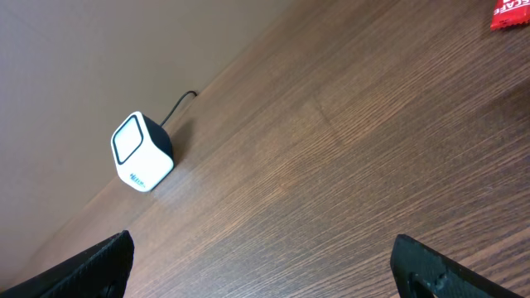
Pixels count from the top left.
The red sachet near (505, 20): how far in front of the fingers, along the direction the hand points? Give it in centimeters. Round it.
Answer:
16 centimeters
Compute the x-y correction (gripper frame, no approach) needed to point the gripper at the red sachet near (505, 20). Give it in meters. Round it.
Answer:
right: 0.19 meters, up: 0.08 meters
